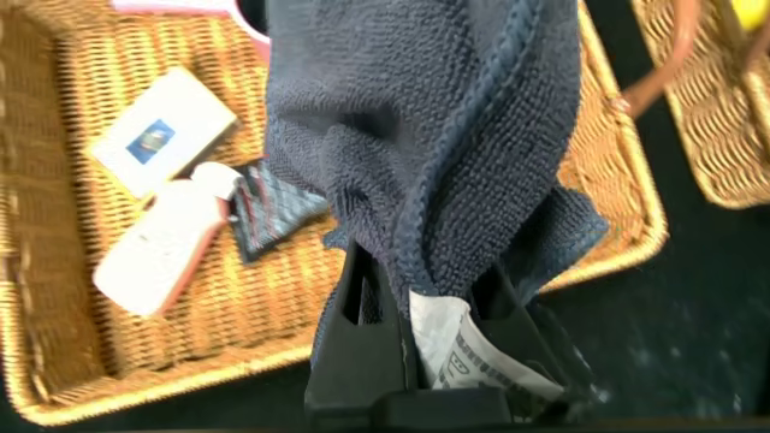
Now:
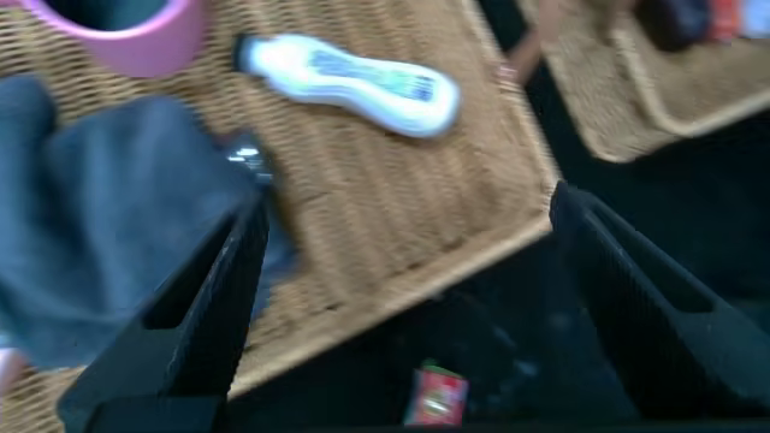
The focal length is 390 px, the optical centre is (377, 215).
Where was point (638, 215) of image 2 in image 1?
[748, 266]
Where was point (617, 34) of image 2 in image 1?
[752, 77]
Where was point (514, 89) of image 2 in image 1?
[628, 122]
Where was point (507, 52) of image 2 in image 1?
[622, 87]
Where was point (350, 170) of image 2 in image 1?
hidden
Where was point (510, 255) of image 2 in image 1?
[599, 281]
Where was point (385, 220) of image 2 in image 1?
hidden
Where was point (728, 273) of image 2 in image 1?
out of view
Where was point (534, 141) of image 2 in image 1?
[643, 173]
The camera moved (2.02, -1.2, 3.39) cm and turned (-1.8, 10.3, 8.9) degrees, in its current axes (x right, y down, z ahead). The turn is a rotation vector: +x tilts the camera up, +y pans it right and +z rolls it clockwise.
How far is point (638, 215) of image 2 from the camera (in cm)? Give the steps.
Match in image 1: (748, 266)
Lens distortion: small
With the camera's turn undone = (748, 266) rotated by (1.8, -10.3, -8.9) degrees = (635, 202)
Disparity in y = 202 - 215 = -13 px
Pixels from centre = 202 - 215 = -13 px
Depth = (focal length · move down - pixels from centre · move ahead) / disparity = (390 · (-1.2) - (-13) · 3.39) / (-13) = (-468 - (-44.07)) / (-13) = -423.93 / (-13) = 32.6 cm
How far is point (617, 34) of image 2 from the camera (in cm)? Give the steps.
Match in image 1: (752, 77)
Lens distortion: small
With the camera's turn undone = (752, 77) rotated by (1.8, -10.3, -8.9) degrees = (617, 37)
Disparity in y = 37 - 34 = 3 px, too small to triangulate
Depth by eye ≈ 27.2 cm
